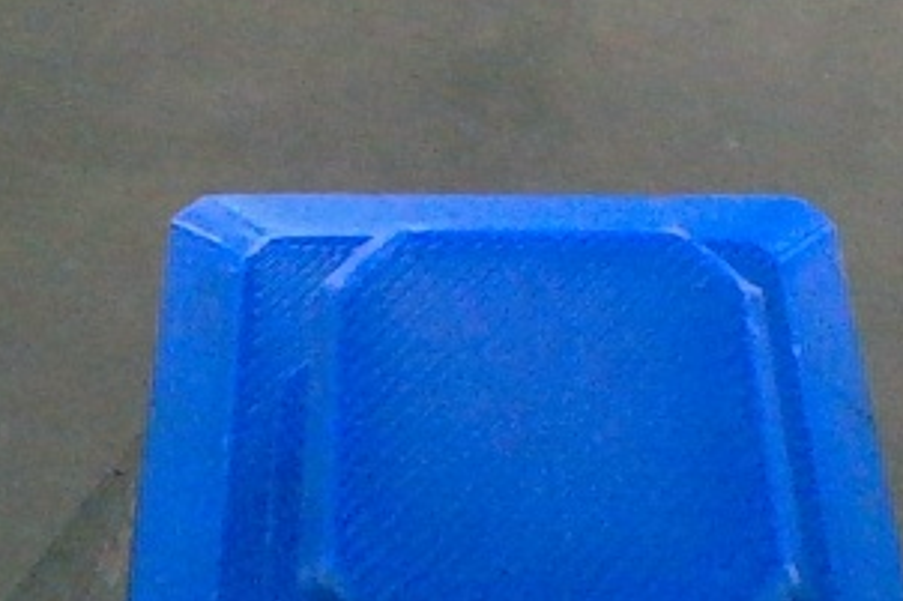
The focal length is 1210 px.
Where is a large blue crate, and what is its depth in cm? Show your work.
Location: (521, 584)
Edges: (136, 533), (892, 533)
Apparent size = 892 - 136 = 756 px
True size ≈ 4.2 cm
Distance from the camera = focal length × true size / apparent size = 1210 × 4.2 / 756 = 6.7 cm
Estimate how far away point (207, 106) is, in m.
0.653
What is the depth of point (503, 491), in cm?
6.6
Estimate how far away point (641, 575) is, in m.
0.064
